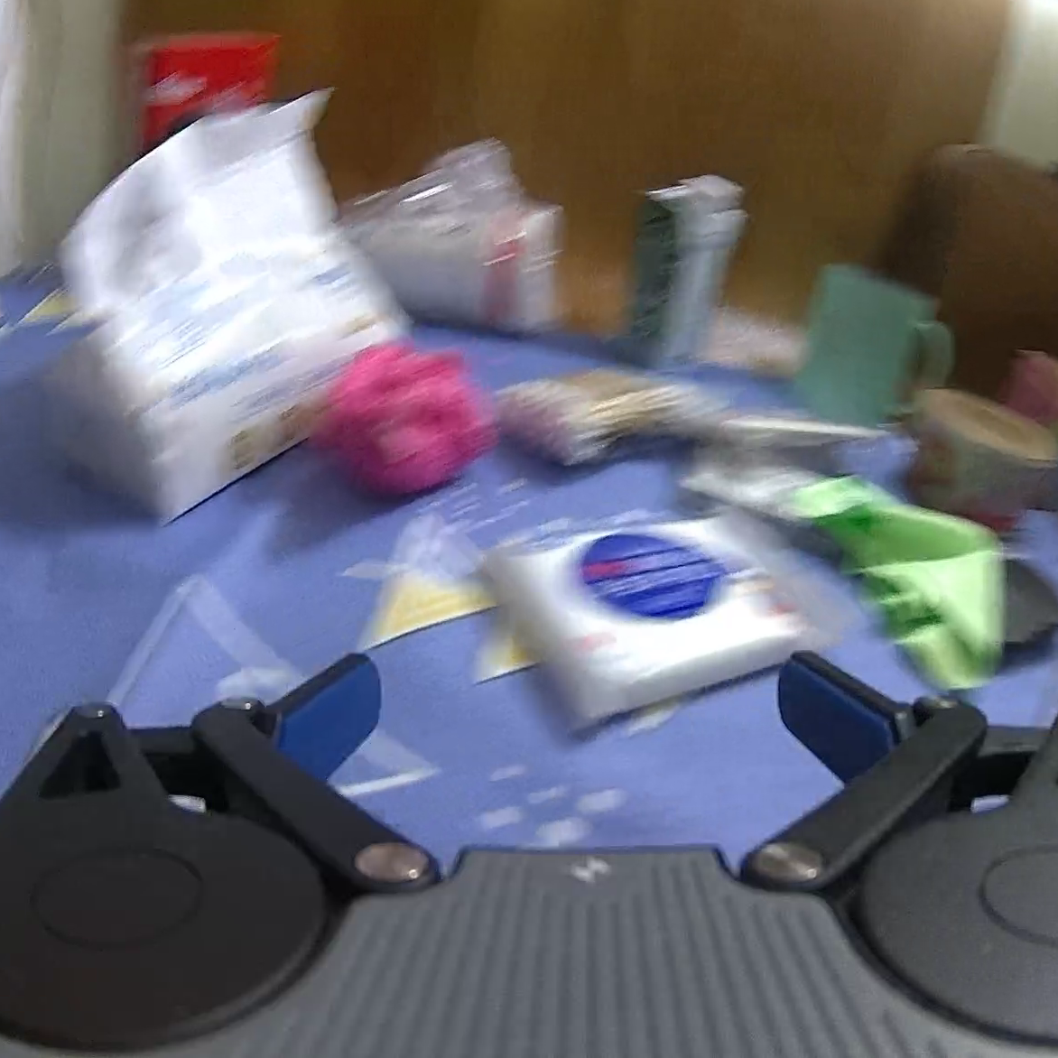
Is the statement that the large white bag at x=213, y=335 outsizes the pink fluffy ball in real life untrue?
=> no
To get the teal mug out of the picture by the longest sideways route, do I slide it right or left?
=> left
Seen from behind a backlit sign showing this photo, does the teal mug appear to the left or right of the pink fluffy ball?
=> left
